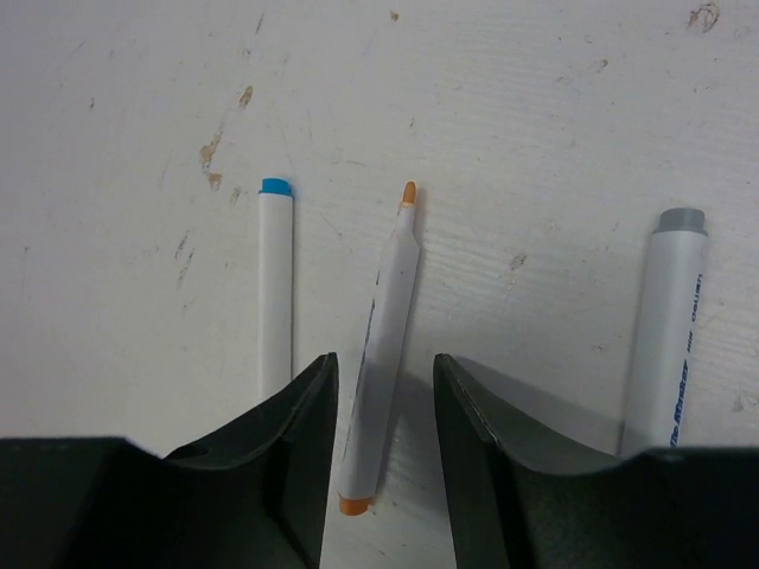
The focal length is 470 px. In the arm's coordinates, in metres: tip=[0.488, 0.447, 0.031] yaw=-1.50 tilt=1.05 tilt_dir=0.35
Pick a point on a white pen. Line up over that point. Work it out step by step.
White pen: at (383, 349)
Where the gripper would land: (396, 347)
Gap right in the image ≈ -0.004 m
Gap up in the image ≈ -0.001 m
Image right, in the arm's axes = (cos(yaw), sin(yaw)) = (cos(-1.50), sin(-1.50)) = (0.071, -0.997)
Image up, in the arm's axes = (-sin(yaw), cos(yaw)) = (0.997, 0.071)
Move = gap right × image right + gap up × image up = -0.004 × (0.071, -0.997) + (-0.001) × (0.997, 0.071) = (-0.001, 0.004) m
Target = tip + move = (0.488, 0.447) + (-0.001, 0.004) = (0.487, 0.451) m
Distance to move = √((-0.001)² + 0.004²) = 0.004 m
Already lined up (within 0.02 m)? 0.004 < 0.02, so yes
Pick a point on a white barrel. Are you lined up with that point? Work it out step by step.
White barrel: at (673, 279)
Where the gripper would land: (396, 347)
Gap right in the image ≈ 0.081 m
Gap up in the image ≈ 0.017 m
Image right, in the arm's axes = (cos(yaw), sin(yaw)) = (cos(-1.50), sin(-1.50)) = (0.071, -0.997)
Image up, in the arm's axes = (-sin(yaw), cos(yaw)) = (0.997, 0.071)
Move = gap right × image right + gap up × image up = 0.081 × (0.071, -0.997) + 0.017 × (0.997, 0.071) = (0.023, -0.080) m
Target = tip + move = (0.488, 0.447) + (0.023, -0.080) = (0.511, 0.367) m
Distance to move = √(0.023² + (-0.080)²) = 0.083 m
Lined up (within 0.02 m)? 0.083 ≥ 0.02, so no
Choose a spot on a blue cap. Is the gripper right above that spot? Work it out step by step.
Blue cap: at (278, 186)
Where the gripper would land: (396, 347)
Gap right in the image ≈ -0.045 m
Gap up in the image ≈ 0.060 m
Image right, in the arm's axes = (cos(yaw), sin(yaw)) = (cos(-1.50), sin(-1.50)) = (0.071, -0.997)
Image up, in the arm's axes = (-sin(yaw), cos(yaw)) = (0.997, 0.071)
Move = gap right × image right + gap up × image up = -0.045 × (0.071, -0.997) + 0.060 × (0.997, 0.071) = (0.057, 0.049) m
Target = tip + move = (0.488, 0.447) + (0.057, 0.049) = (0.545, 0.496) m
Distance to move = √(0.057² + 0.049²) = 0.075 m
Lined up (within 0.02 m)? 0.075 ≥ 0.02, so no
